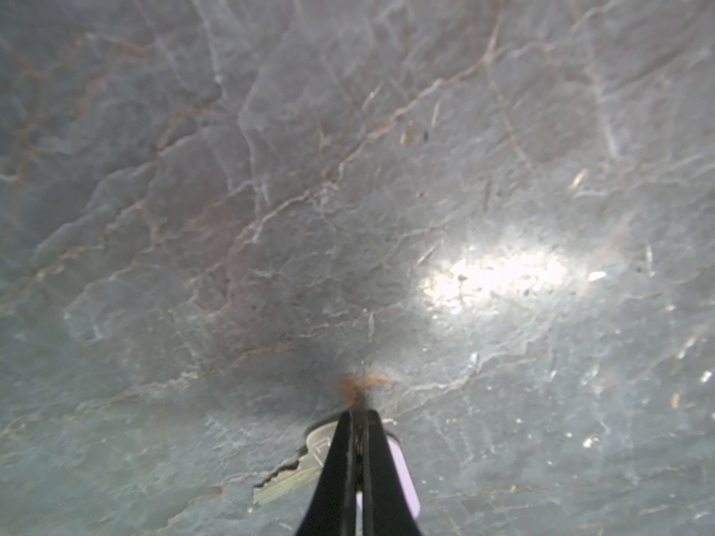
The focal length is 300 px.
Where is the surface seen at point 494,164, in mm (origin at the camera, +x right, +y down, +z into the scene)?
(32, -23, 69)

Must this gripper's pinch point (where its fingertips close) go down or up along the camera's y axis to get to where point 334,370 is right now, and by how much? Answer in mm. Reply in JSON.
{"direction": "up", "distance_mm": 19}

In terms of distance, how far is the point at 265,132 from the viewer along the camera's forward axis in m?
0.06

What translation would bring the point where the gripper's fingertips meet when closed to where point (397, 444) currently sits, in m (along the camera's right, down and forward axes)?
(0.014, 0.010, 0.011)

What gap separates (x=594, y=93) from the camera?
6.4cm

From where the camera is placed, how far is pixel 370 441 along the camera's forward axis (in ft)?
0.26

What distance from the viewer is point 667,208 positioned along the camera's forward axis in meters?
0.08

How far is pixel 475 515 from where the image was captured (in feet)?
0.42

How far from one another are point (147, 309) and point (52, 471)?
7.7cm

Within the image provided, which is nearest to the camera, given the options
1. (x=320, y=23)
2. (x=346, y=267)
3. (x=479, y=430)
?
(x=320, y=23)

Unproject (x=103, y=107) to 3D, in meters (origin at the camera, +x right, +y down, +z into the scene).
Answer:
(-0.052, -0.031, 0.061)

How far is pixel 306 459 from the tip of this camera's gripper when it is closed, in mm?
27

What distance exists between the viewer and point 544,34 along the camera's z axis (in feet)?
0.19

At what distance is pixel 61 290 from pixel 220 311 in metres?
0.04

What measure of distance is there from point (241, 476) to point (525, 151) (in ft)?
0.43

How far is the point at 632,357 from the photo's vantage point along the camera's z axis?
0.318 ft

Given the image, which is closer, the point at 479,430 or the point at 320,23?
the point at 320,23

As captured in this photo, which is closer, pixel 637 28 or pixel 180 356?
pixel 637 28

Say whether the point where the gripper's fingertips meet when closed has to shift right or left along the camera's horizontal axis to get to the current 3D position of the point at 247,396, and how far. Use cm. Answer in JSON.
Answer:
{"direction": "left", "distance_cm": 3.4}

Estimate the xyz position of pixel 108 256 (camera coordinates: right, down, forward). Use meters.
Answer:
(-0.061, -0.003, 0.074)

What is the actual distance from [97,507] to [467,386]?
14.1 centimetres

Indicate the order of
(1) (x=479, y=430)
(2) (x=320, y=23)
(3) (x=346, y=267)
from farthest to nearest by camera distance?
1. (1) (x=479, y=430)
2. (3) (x=346, y=267)
3. (2) (x=320, y=23)

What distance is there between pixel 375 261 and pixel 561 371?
0.238ft

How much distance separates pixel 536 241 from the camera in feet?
0.26

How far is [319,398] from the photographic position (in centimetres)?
9.7

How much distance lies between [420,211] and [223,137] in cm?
4.7
